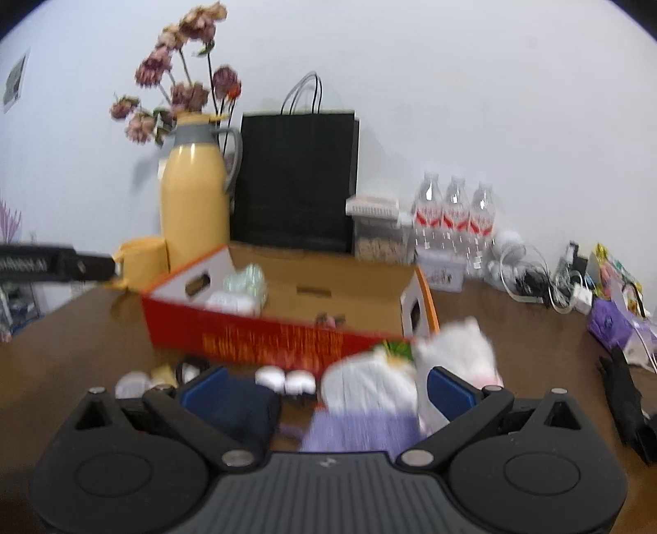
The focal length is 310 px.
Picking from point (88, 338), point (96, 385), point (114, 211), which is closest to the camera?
point (96, 385)

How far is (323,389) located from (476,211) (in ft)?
1.786

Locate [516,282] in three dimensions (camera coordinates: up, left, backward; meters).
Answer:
(0.032, -0.443, -0.626)

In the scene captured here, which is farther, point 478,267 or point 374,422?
point 478,267

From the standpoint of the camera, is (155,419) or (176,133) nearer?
(155,419)

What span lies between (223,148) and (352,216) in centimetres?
33.3

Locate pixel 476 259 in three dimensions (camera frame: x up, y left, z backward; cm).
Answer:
(8.2, -33.6, -63.9)

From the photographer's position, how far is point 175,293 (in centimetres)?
36.6

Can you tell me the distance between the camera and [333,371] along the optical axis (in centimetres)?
25.4

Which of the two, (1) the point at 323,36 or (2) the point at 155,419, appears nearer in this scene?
(2) the point at 155,419

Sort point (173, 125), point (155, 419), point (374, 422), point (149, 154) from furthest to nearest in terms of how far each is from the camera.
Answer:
1. point (149, 154)
2. point (173, 125)
3. point (374, 422)
4. point (155, 419)

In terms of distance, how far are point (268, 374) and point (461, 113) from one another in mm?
662

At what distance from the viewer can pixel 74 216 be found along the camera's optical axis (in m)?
0.876

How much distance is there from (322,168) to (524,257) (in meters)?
0.505

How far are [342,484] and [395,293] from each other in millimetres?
454

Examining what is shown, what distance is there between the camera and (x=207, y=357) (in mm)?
321

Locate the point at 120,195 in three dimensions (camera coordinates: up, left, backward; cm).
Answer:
(33.3, 69.3, -80.2)

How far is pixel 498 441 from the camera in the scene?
0.183 feet

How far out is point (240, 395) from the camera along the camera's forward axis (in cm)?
24.3

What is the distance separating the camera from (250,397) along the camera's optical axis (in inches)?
9.54

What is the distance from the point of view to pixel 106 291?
0.467 metres

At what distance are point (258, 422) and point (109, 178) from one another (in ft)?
3.374

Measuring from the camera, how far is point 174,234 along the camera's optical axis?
1.667ft
